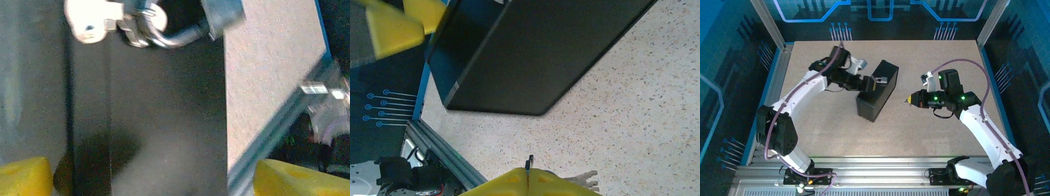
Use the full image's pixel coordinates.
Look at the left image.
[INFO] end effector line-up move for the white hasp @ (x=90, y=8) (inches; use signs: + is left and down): [0.9, -2.0]
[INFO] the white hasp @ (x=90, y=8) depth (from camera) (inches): 3.7
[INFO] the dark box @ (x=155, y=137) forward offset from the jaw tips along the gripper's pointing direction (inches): 0.9
